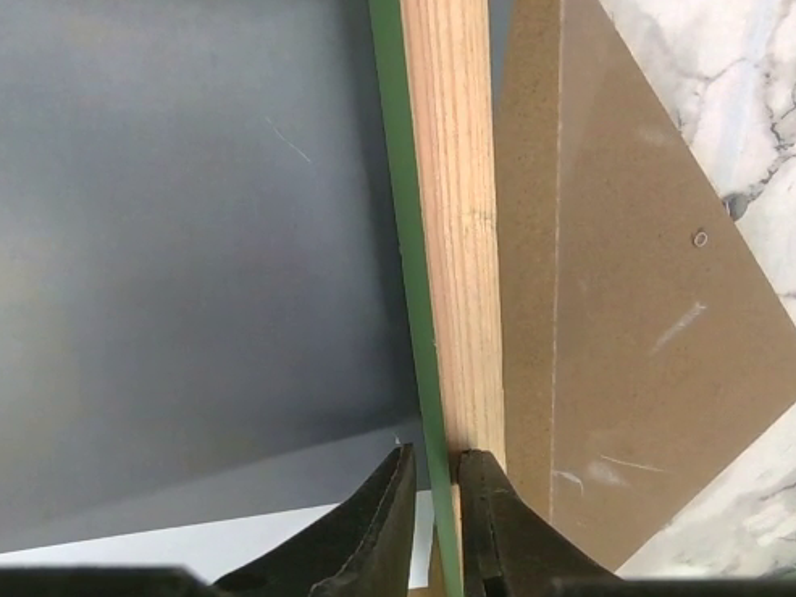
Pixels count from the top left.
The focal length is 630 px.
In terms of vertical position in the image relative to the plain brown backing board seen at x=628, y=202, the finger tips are further down.
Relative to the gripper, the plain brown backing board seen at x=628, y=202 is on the right.
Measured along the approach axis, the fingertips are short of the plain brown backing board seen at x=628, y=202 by 2.1 inches.
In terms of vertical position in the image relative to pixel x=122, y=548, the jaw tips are further up.
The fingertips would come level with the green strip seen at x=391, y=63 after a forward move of 1.4 inches.
